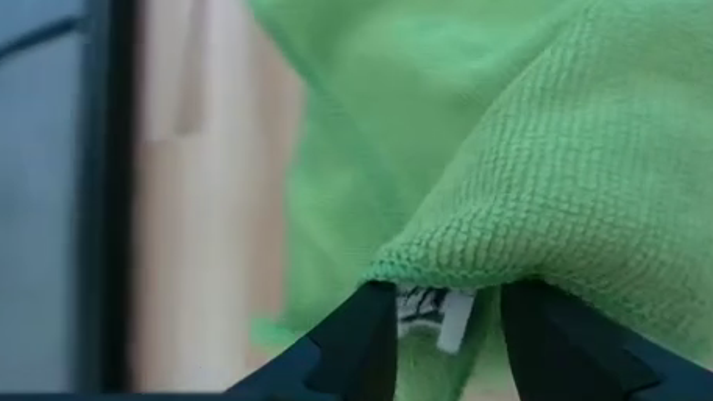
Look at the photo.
From this vantage point, how far off is the white label at (440,314) (cm)? Reply in plain English. Answer: 11.3 cm from the camera.
How far apart, point to point, are the white label at (440,314) and the point at (612,138) (cm)? Reply in plain English. Answer: Somewhere around 5.2 cm.
Which of the point at (612,138) or the point at (273,372) is the shorter distance from the camera? Reply in plain English. Answer: It's the point at (273,372).
distance camera the point at (498,142)
In cm, please. Reply in plain English. Answer: It's roughly 9.8 cm from the lens.
